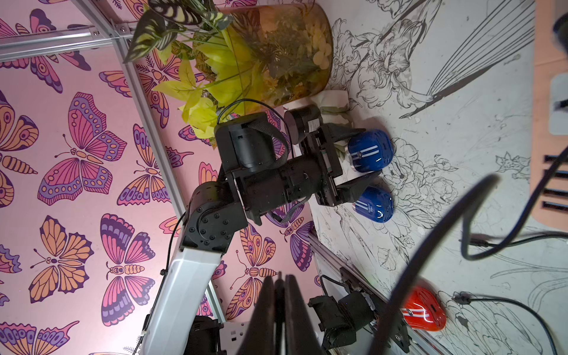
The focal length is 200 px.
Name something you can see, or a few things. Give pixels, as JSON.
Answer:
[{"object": "thin black cable", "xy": [430, 245]}]

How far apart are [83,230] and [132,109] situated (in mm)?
359

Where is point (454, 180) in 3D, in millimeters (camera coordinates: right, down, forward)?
(192, 7, 218)

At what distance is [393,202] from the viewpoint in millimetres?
311

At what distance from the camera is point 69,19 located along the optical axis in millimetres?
482

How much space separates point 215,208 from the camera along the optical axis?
23.5 cm

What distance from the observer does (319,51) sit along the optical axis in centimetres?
32.6

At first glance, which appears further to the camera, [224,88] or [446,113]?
[224,88]

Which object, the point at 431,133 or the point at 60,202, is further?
the point at 60,202

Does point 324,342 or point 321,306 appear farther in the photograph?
point 321,306

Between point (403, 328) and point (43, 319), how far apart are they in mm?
947

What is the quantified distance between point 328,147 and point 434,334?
327mm

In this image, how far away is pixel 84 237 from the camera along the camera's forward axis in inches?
23.01

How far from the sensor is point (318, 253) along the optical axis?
719mm

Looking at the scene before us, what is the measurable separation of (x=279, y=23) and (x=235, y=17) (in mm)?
67

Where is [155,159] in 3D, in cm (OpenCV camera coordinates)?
(-38.1, -4.1, 61.6)

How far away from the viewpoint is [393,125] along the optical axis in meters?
0.268

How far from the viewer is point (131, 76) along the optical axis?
0.556 metres
